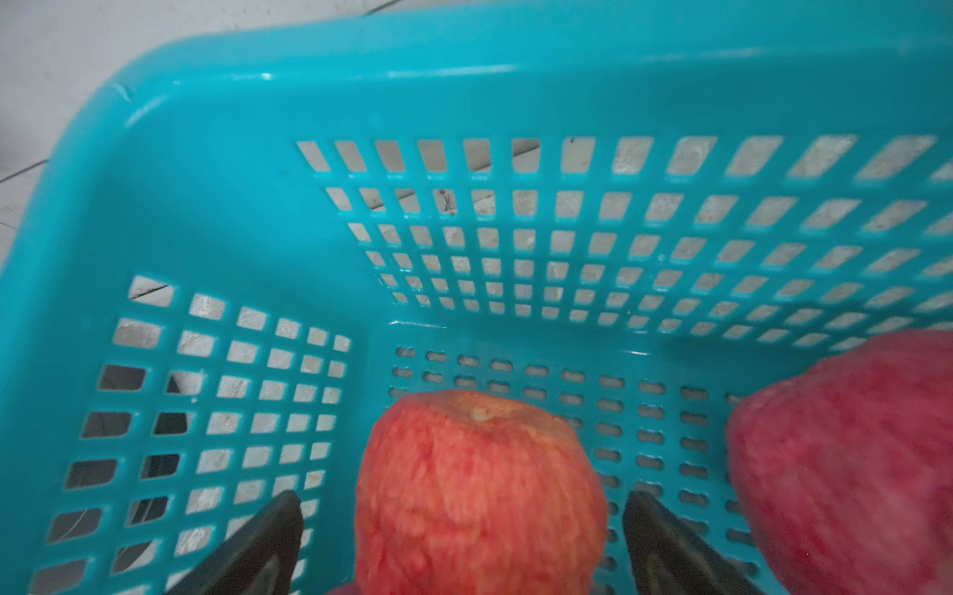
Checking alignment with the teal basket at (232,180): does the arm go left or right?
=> left
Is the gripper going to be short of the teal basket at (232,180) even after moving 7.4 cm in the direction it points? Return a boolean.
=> false
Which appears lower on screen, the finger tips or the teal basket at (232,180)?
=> the finger tips
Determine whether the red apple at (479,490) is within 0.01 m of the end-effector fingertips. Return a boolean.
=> false
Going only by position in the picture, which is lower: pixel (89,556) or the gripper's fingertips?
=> pixel (89,556)
